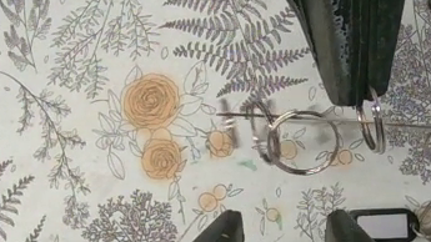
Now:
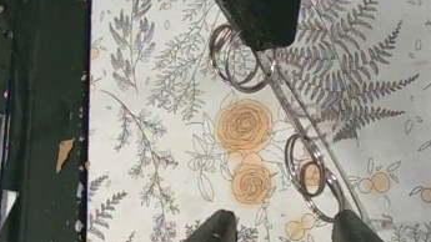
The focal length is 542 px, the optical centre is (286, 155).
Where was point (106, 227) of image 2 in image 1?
[15, 213]
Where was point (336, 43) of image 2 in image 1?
[238, 12]
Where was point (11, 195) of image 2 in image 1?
out of view
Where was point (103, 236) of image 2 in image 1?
[12, 222]
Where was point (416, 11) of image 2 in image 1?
out of view
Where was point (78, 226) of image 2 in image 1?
out of view
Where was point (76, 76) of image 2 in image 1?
out of view
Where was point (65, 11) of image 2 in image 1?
out of view
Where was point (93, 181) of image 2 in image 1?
out of view
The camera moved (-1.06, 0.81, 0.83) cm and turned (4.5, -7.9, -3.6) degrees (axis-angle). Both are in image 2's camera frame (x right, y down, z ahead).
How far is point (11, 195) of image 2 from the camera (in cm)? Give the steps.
Match in image 1: out of view, so can't triangulate
Estimated depth ≈ 37.7 cm
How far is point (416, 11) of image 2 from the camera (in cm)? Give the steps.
Match in image 1: out of view, so can't triangulate
Estimated depth ≈ 37.2 cm
